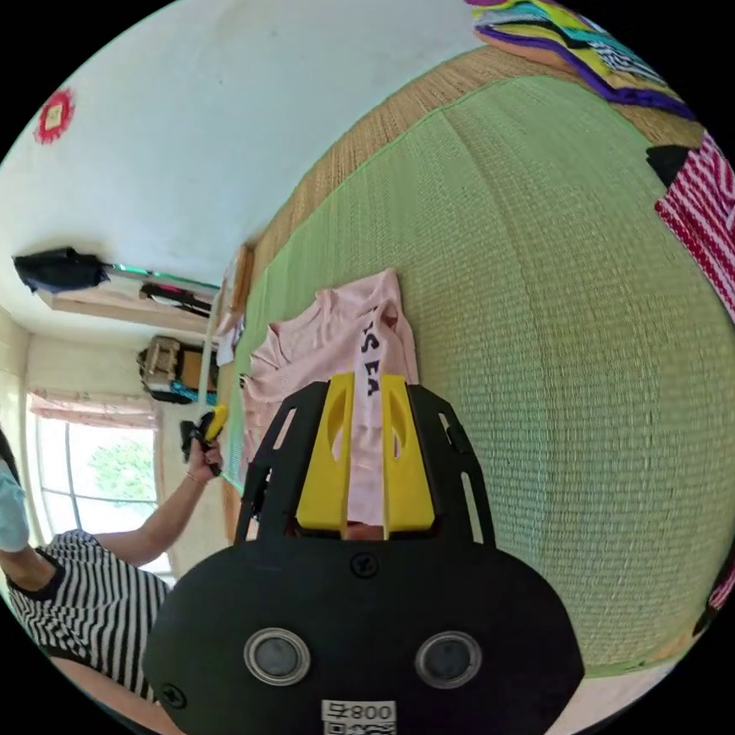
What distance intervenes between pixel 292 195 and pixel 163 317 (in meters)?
1.740

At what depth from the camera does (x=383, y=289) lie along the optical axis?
269 mm

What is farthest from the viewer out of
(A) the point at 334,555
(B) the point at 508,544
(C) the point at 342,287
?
(C) the point at 342,287

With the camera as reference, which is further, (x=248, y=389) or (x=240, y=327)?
(x=240, y=327)

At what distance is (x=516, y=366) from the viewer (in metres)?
0.162

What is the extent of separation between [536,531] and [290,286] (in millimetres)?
589

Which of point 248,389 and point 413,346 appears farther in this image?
point 248,389

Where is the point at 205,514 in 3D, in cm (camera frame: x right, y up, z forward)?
(-218.1, -192.6, 233.2)

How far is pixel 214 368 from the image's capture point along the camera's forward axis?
214.3 cm

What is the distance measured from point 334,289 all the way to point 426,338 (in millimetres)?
209

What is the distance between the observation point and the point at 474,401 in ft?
0.603

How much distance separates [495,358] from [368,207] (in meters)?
0.319

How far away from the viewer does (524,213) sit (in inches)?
6.40

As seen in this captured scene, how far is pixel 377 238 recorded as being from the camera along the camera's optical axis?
315 millimetres

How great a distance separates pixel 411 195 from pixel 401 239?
74mm

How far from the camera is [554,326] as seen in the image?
0.143 metres

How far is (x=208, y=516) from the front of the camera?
2355 mm

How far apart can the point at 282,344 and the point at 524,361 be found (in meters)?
0.455

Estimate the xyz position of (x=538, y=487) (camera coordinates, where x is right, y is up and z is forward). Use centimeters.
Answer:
(12.4, -8.4, 13.0)

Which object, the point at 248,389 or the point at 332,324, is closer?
the point at 332,324

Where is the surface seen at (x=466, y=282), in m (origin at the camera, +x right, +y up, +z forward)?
(0.092, 0.080, 0.204)

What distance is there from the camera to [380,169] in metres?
0.334

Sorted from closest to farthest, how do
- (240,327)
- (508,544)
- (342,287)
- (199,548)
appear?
(508,544)
(342,287)
(240,327)
(199,548)
